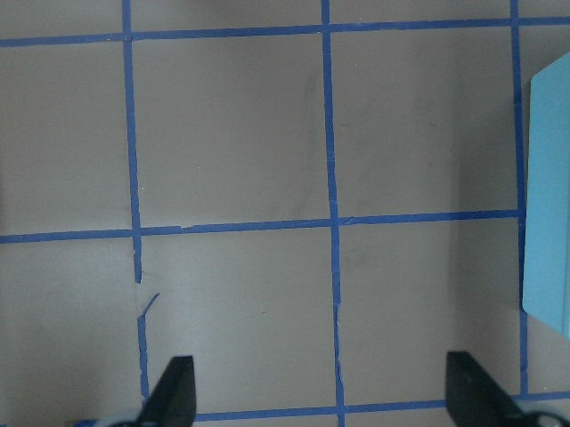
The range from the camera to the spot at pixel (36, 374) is 51.8 centimeters.
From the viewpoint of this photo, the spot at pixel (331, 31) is 51.0 centimeters away.
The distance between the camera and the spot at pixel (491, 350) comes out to 52.9 centimeters.
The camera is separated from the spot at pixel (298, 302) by 52.1 centimeters.
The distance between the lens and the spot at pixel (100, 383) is 52.0 centimeters.
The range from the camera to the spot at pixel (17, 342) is 51.6 centimeters.
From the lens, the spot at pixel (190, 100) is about 50.9 centimeters away.
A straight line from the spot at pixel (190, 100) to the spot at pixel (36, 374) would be 39.4 centimeters long.
